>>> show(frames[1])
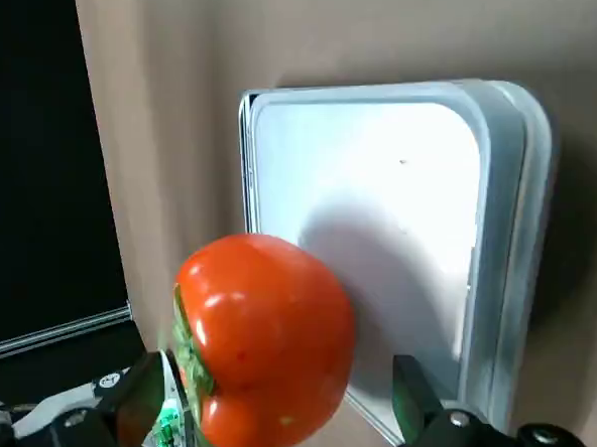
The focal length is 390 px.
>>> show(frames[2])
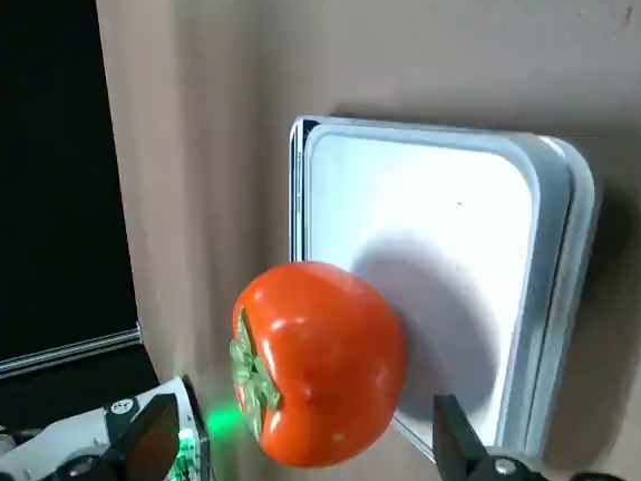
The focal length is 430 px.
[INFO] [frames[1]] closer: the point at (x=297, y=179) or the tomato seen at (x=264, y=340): the tomato seen at (x=264, y=340)
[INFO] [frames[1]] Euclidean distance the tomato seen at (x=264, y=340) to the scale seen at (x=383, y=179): 72 mm
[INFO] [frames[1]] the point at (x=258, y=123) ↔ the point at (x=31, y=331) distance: 1561 mm
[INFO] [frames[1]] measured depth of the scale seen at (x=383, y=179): 142 mm
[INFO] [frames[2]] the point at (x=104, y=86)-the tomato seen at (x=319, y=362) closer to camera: the tomato seen at (x=319, y=362)
